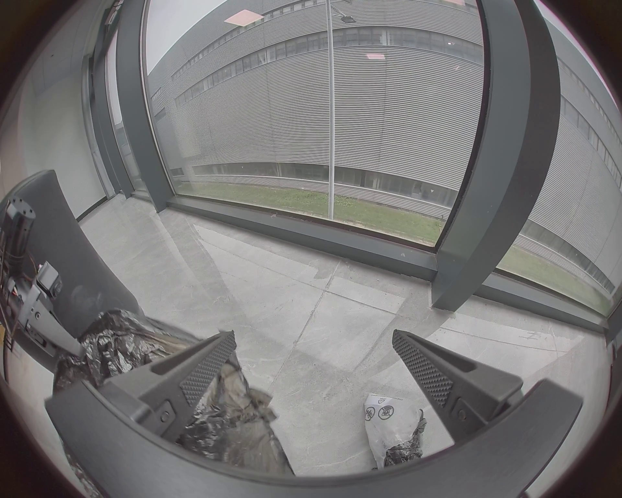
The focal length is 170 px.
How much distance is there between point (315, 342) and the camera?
0.31 m

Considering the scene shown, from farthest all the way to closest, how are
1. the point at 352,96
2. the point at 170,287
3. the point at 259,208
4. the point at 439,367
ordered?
the point at 259,208, the point at 170,287, the point at 352,96, the point at 439,367

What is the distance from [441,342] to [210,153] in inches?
37.16

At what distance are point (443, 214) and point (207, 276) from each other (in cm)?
67.4

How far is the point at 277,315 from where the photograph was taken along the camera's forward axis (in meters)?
0.36

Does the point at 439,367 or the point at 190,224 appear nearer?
the point at 439,367

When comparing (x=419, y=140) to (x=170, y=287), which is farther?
(x=170, y=287)

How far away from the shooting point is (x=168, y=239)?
601mm

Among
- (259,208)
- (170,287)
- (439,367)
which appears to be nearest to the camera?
(439,367)

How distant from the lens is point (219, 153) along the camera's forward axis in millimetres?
534

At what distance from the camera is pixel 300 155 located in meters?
0.42

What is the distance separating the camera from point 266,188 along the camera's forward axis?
553mm

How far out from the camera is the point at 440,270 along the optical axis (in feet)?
1.17

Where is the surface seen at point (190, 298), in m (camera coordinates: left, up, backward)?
(0.331, -0.136, -0.392)

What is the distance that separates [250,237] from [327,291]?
34.6cm

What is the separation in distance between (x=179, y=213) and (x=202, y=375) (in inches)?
40.51

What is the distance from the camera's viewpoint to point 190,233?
2.032 feet

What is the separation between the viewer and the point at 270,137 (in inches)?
16.61

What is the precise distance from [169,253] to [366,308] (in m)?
0.71

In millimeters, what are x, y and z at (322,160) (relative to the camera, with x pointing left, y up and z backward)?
(-32, 235, -409)

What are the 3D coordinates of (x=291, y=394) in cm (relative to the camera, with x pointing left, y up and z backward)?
(3.4, -25.7, -24.0)

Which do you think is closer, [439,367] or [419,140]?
[439,367]

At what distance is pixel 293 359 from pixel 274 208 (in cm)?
48.4
